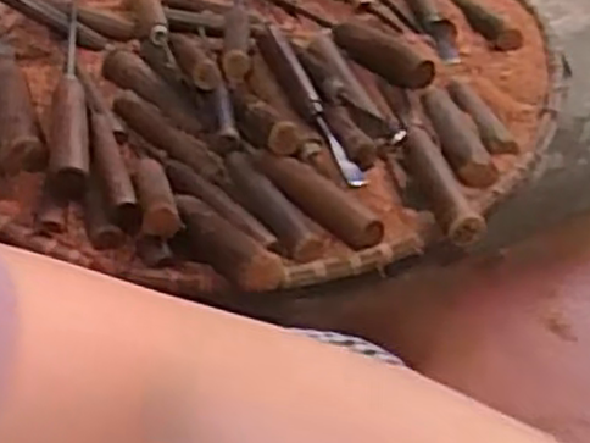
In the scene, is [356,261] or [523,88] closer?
[356,261]

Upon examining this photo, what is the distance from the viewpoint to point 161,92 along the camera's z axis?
28.82 inches

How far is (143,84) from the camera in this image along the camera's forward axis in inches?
29.19

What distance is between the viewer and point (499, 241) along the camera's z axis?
0.788 metres

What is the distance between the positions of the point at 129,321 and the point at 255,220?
14.18 inches

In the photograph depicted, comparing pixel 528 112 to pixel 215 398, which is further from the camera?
pixel 528 112

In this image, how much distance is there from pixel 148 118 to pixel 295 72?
12.2cm

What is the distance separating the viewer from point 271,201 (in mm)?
637

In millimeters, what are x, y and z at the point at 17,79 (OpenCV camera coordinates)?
(-231, -117, 753)

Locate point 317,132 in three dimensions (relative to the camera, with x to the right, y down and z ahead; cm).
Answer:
(1.6, -6.6, 69.0)

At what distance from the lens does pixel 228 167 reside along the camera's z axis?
683 mm

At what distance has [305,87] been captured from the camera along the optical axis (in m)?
0.713

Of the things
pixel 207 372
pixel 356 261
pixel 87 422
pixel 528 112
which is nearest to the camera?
pixel 87 422

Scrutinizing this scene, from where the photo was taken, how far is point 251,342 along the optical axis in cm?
28.9

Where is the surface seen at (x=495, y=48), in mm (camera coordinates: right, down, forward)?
(168, -146, 781)

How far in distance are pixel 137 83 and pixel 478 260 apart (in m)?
0.312

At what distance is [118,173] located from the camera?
2.147 feet

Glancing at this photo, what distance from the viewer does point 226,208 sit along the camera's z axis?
2.082 ft

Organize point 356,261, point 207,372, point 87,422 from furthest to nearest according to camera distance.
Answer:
point 356,261 > point 207,372 > point 87,422

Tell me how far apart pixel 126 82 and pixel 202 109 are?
0.082m

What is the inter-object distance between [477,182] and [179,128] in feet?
0.752

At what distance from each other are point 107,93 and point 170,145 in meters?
0.089
